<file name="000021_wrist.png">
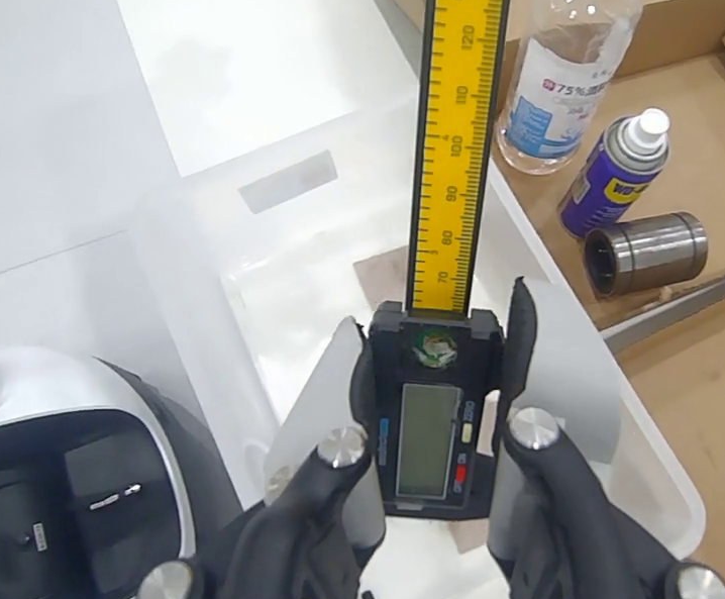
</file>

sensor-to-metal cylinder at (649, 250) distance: 12 inches.
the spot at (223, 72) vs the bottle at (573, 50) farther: The spot at (223, 72).
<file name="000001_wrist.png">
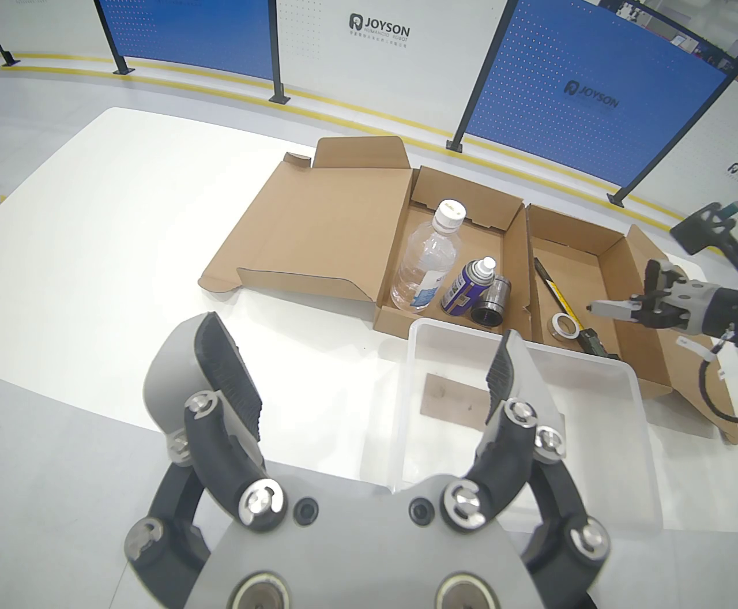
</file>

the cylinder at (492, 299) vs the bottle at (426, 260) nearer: The bottle.
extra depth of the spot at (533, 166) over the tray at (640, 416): 75 inches.
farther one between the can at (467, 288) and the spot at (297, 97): The spot at (297, 97).
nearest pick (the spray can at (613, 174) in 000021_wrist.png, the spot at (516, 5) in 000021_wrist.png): The spray can at (613, 174) in 000021_wrist.png.
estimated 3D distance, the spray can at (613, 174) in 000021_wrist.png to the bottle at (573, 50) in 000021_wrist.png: 3 inches.
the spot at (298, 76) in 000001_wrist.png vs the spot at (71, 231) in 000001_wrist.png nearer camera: The spot at (71, 231) in 000001_wrist.png.
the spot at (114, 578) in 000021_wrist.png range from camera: 30 inches.
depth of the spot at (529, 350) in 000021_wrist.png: 4 inches.
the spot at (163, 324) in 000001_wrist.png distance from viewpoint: 15 inches.
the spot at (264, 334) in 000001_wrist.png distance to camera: 15 inches.
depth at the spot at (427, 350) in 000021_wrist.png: 5 inches.
